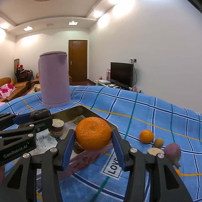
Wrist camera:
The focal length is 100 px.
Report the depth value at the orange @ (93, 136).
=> 10.2cm
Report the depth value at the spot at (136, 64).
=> 166.8cm
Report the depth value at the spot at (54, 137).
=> 20.5cm
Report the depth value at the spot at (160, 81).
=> 123.7cm
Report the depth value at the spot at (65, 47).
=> 358.7cm
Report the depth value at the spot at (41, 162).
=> 5.6cm
